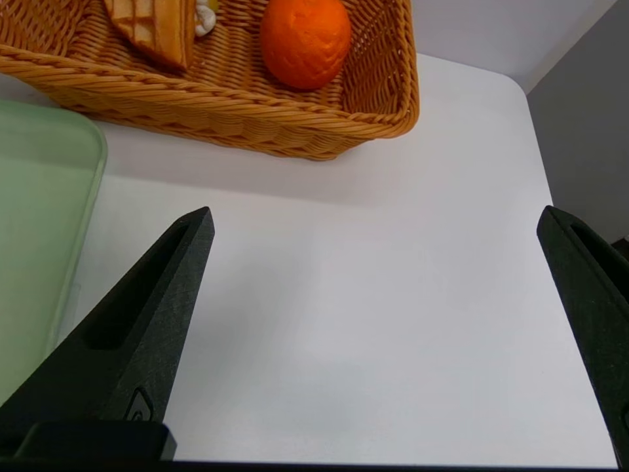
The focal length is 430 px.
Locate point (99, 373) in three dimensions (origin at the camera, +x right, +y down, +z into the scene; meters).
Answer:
(-0.034, 0.022, 0.069)

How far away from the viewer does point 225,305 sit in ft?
0.97

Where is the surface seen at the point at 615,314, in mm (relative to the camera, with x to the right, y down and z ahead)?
(59, 15, 80)

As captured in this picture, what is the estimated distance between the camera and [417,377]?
30.5 centimetres

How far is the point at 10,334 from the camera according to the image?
10.18 inches

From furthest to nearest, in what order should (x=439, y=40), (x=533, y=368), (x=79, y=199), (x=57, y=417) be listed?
1. (x=439, y=40)
2. (x=533, y=368)
3. (x=79, y=199)
4. (x=57, y=417)

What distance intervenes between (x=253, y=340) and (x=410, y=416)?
121 mm

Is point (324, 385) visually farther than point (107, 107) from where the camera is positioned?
No

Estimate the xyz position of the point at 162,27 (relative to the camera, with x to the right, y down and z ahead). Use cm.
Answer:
(-11.1, -15.3, 31.9)

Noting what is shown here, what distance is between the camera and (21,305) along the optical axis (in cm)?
26.7

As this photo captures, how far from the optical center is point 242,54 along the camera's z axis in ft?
1.26

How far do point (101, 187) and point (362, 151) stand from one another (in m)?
0.21

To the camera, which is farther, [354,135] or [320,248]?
[320,248]

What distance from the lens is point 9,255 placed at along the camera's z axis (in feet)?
0.91

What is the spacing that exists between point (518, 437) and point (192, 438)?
22.8 cm

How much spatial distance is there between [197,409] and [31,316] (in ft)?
0.38

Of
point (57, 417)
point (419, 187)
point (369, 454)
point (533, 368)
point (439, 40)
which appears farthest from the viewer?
point (439, 40)

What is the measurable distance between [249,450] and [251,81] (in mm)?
289

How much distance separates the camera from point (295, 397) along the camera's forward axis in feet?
0.92

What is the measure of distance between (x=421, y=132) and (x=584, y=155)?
1.323 feet

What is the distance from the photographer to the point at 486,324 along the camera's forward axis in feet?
1.10

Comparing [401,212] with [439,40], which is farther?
[439,40]

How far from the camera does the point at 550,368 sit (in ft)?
1.09
